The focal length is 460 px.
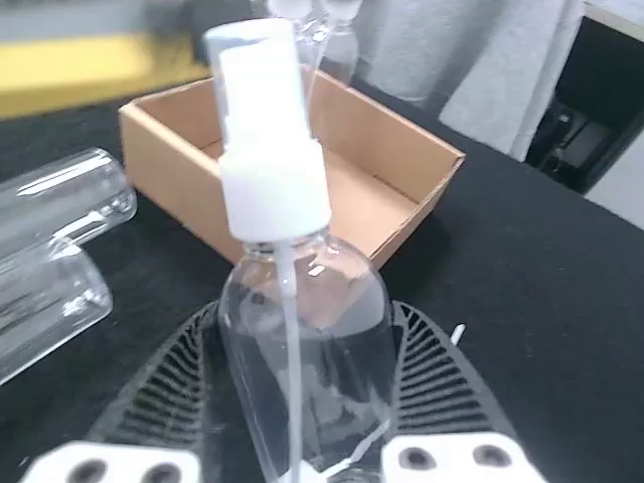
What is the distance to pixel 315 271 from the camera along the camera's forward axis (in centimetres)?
10.3

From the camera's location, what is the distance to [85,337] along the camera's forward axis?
20.1cm

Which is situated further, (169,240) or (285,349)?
(169,240)

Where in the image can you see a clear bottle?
(303, 337)

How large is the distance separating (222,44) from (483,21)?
59.5 cm

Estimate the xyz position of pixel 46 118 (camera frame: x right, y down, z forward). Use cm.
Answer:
(-16.9, -7.5, 28.7)

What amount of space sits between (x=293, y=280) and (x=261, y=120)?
0.035m

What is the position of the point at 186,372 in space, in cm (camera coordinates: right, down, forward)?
(-2.9, 3.0, 10.2)

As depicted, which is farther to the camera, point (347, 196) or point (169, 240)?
point (347, 196)

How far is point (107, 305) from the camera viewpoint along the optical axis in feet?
0.664

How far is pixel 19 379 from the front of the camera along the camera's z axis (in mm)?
183

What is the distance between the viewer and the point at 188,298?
0.743ft

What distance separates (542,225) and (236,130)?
0.306 m

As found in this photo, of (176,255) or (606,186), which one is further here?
(606,186)

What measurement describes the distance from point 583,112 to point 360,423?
1.250m

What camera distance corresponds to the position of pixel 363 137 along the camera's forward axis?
0.331 meters

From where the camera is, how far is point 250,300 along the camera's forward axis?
107mm

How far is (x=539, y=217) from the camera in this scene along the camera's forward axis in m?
0.344
